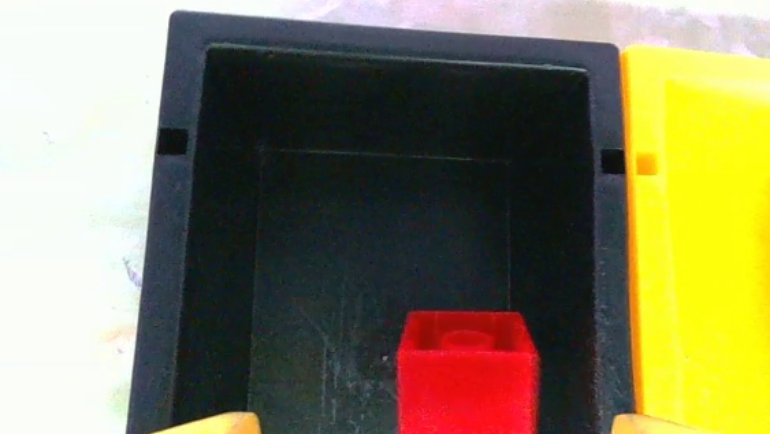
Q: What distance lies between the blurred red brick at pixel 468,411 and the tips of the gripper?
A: 3.3 cm
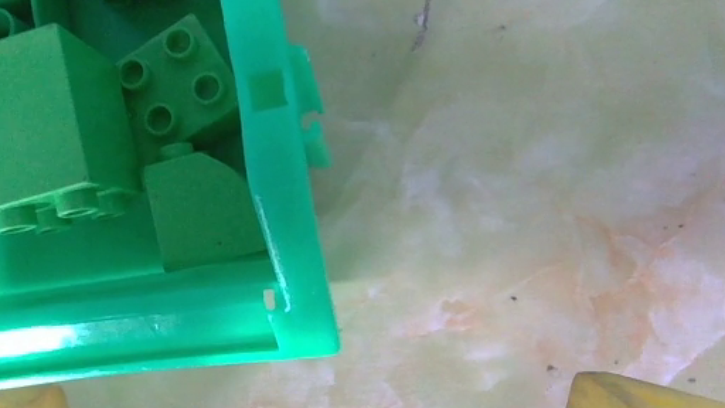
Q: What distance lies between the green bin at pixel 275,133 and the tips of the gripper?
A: 4.7 cm
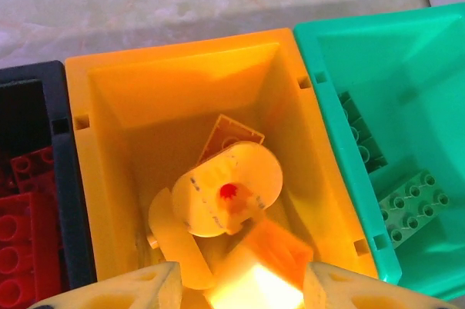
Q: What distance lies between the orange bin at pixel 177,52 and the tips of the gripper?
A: 11.1 cm
